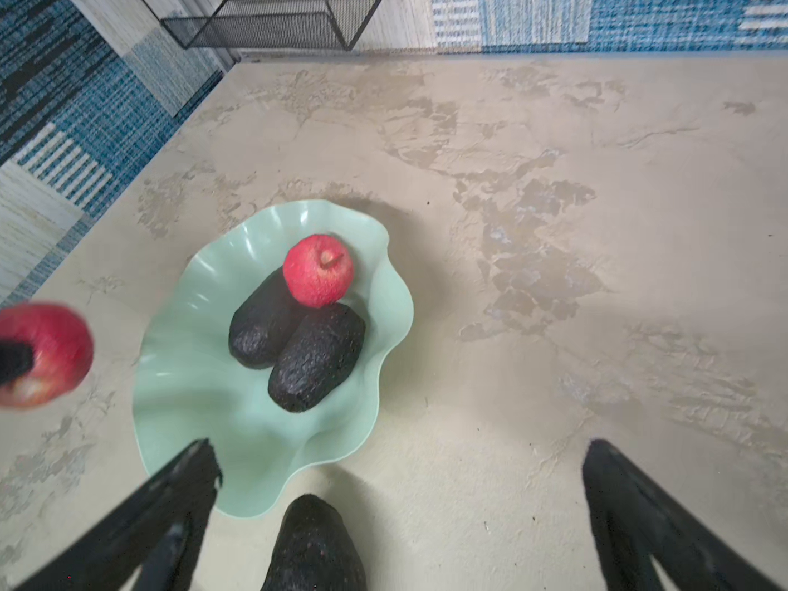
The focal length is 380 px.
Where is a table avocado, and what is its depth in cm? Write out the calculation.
Pixel: (318, 357)
Opposite edges: (289, 340), (347, 377)
Size in the image = √((347 - 289)² + (377 - 340)²) = 69 px
True size ≈ 5.2 cm
Depth = focal length · true size / size in the image = 380 · 5.2 / 69 = 28.6 cm
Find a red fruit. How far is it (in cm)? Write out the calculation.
Pixel: (44, 325)
Opposite edges: (26, 303), (44, 403)
Size in the image = √((44 - 26)² + (403 - 303)²) = 102 px
True size ≈ 5.5 cm
Depth = focal length · true size / size in the image = 380 · 5.5 / 102 = 20.5 cm
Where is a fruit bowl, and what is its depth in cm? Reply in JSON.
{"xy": [200, 394], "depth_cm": 31.4}
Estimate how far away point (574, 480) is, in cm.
23.5
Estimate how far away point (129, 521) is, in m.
0.068
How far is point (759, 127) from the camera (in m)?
0.324
